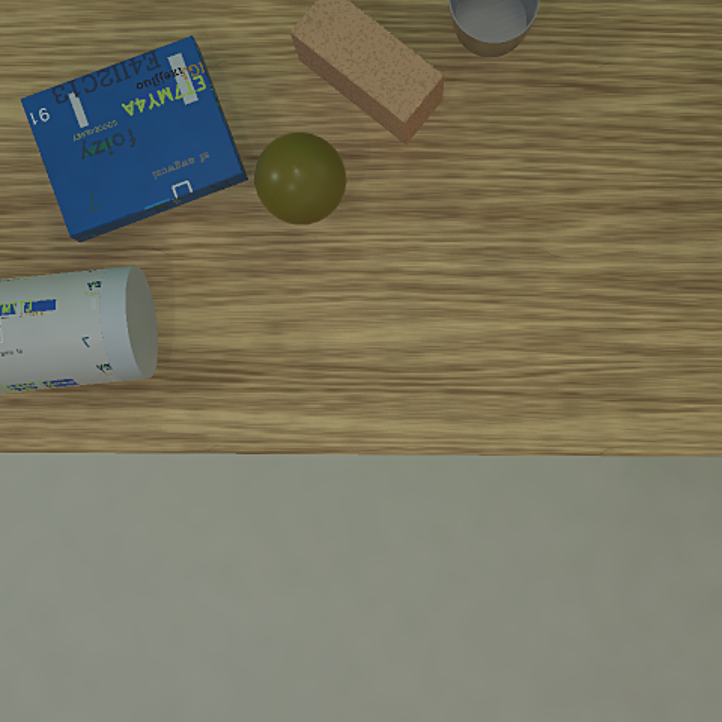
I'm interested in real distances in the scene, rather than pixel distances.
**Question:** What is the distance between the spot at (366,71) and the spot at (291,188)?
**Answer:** 0.09 m

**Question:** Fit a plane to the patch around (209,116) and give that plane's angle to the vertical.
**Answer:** 90 degrees

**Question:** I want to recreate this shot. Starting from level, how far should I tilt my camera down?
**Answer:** 85 degrees

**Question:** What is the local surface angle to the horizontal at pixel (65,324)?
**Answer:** 1 degree

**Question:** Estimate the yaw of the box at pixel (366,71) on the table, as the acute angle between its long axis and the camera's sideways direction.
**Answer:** 39 degrees

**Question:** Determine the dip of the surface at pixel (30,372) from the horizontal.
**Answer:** 49 degrees

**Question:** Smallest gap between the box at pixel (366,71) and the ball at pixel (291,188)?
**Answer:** 0.03 m

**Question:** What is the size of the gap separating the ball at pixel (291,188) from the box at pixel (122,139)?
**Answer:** 0.01 m

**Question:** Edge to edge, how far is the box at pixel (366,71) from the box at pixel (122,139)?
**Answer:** 0.06 m

